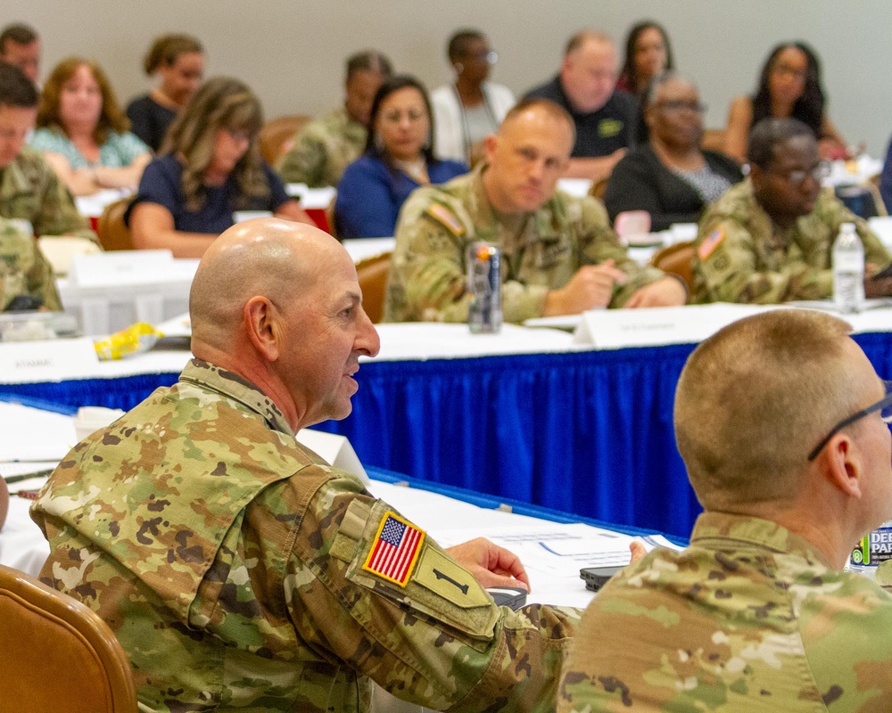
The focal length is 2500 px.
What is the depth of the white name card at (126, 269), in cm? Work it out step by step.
Edge pixels: (69, 271), (171, 265)
Actual size: about 32.5 cm
Apparent size = sqrt((171 - 69)^2 + (271 - 265)^2) = 102 px
Depth = focal length * actual size / apparent size = 2500 * 32.5 / 102 = 796.6 cm
